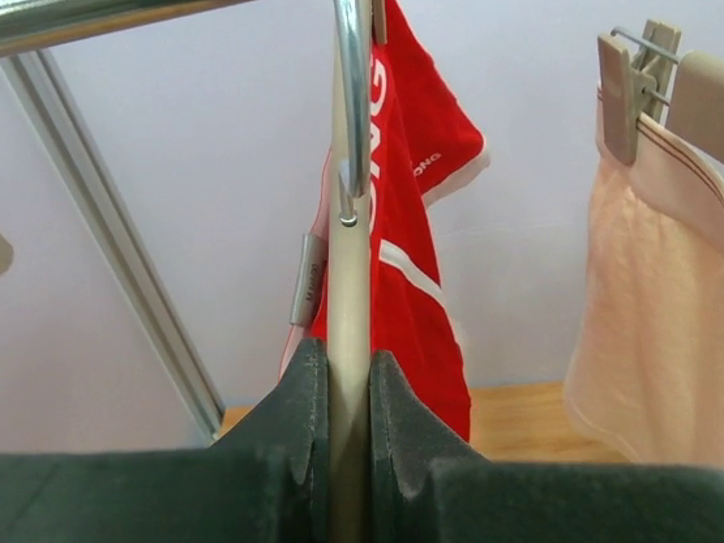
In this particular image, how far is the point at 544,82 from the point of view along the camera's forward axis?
1.607 ft

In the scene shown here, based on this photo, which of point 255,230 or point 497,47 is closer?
point 497,47

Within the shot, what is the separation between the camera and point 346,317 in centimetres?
12.6

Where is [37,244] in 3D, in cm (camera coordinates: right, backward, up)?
(-28.4, -48.9, 2.3)

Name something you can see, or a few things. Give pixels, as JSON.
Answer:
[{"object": "beige hanger", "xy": [350, 299]}, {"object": "cream shorts", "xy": [712, 363]}, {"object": "red shorts", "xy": [411, 232]}]

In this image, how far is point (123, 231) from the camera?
58.0cm

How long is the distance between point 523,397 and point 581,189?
275 mm

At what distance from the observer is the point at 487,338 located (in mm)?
667

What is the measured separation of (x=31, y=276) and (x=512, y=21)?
453 millimetres

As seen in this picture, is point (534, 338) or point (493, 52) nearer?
point (493, 52)

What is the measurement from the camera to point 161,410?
0.65 meters

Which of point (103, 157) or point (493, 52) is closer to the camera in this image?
point (493, 52)

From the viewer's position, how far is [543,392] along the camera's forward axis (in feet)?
2.27

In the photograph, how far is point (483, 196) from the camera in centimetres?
55.7

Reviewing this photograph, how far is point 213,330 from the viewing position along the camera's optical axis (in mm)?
680

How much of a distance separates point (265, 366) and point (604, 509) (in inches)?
27.72

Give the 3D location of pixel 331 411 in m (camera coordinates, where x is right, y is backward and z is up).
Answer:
(-0.006, -0.109, -0.027)

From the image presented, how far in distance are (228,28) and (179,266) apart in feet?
0.87
